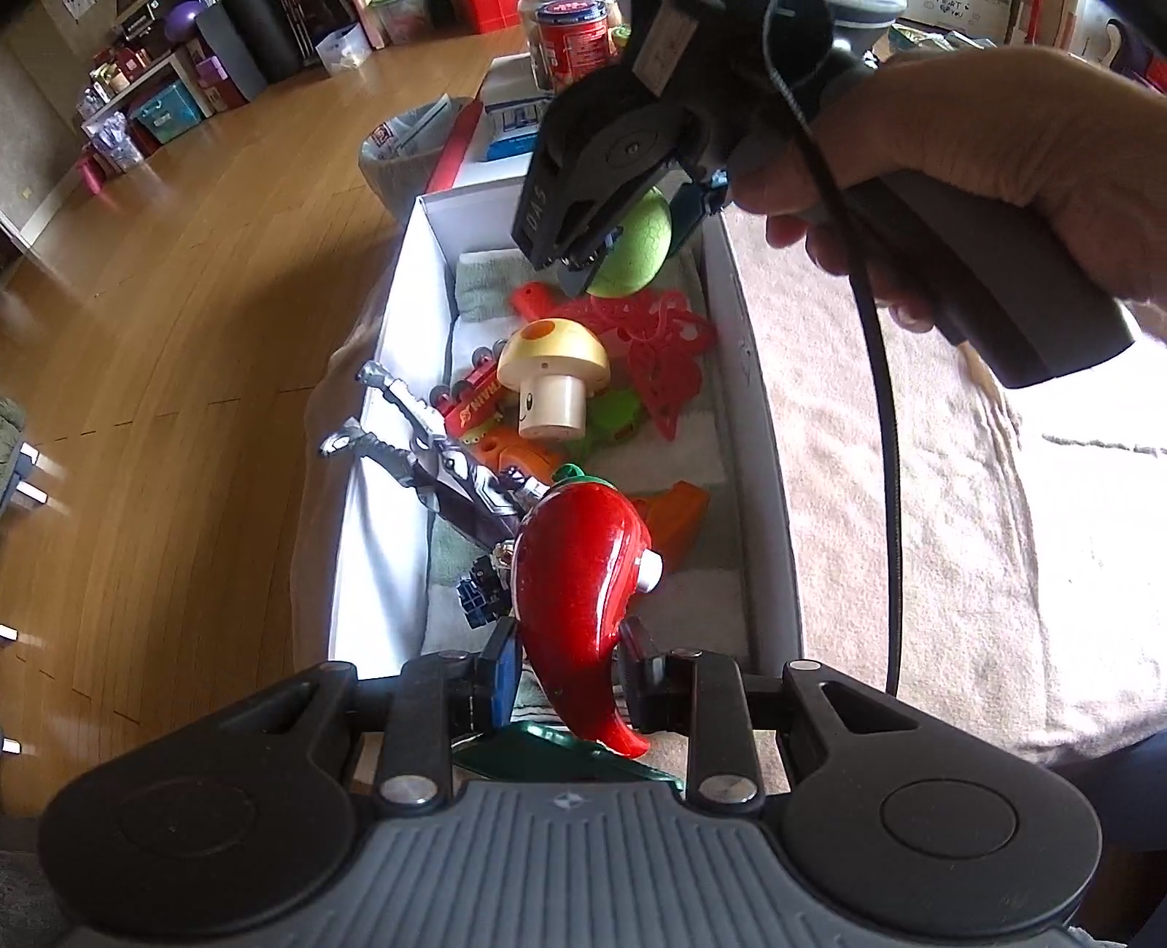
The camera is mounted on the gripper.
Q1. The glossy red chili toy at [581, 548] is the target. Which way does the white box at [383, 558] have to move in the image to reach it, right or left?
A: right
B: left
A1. A

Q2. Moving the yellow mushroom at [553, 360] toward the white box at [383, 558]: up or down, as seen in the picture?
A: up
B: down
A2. B

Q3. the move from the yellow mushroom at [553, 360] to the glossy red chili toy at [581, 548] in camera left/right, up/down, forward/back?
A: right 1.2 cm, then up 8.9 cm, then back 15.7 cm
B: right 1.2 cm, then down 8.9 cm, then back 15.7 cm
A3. B

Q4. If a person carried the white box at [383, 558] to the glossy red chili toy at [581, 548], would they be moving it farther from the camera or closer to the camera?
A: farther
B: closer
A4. B

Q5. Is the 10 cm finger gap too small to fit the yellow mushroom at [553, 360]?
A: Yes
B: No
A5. B

